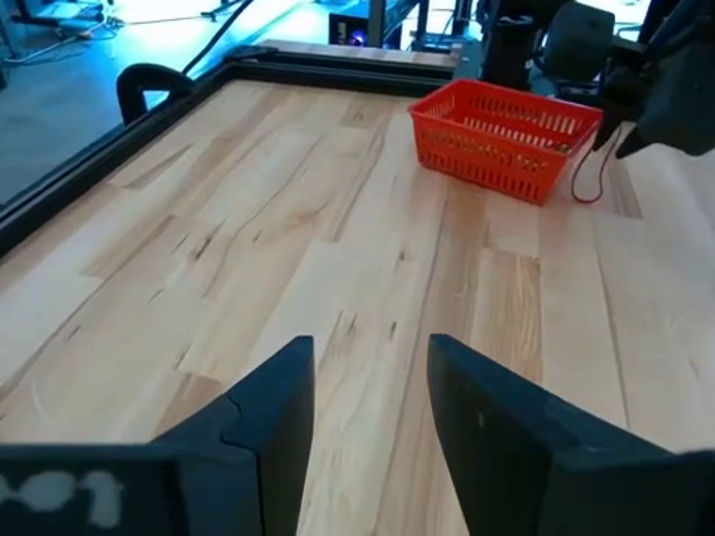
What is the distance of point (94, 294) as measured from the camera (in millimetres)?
333

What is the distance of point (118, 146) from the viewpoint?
0.478 meters

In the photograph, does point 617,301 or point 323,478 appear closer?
point 323,478

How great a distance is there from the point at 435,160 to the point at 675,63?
0.200 m

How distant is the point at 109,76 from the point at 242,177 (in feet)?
10.383

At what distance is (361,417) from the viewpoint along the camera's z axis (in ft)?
0.877

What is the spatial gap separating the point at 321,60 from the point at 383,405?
551 mm

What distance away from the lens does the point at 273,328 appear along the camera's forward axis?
0.315 meters

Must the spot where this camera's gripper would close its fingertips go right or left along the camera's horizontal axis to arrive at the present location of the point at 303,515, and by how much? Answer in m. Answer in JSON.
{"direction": "left", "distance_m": 0.030}

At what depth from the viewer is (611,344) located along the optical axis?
0.314m

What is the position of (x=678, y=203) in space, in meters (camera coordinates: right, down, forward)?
(0.288, -0.058, 0.446)

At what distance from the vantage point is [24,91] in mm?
2808

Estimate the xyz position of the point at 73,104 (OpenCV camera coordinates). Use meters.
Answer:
(-1.624, -0.933, 2.667)

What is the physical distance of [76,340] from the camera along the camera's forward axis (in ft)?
0.984

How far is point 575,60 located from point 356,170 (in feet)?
0.680

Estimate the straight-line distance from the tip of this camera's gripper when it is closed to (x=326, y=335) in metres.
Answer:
0.205

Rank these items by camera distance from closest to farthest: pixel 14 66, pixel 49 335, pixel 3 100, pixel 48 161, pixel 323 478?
pixel 323 478 → pixel 49 335 → pixel 48 161 → pixel 3 100 → pixel 14 66

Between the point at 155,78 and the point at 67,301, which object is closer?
the point at 67,301

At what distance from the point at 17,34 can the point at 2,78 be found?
2.241 feet

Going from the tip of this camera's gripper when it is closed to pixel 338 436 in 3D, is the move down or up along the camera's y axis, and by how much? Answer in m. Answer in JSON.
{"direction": "down", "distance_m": 0.070}

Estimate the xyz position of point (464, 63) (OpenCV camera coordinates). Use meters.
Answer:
(0.141, -0.273, 0.653)

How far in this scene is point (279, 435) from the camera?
6.4cm

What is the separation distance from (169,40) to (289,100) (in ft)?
11.617

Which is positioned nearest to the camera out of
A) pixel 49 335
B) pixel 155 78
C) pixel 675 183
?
pixel 49 335

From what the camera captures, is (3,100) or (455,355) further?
(3,100)

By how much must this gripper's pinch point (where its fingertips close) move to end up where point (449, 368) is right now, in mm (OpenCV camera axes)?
(13, -2, -18)

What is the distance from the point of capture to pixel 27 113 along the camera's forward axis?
8.423 feet
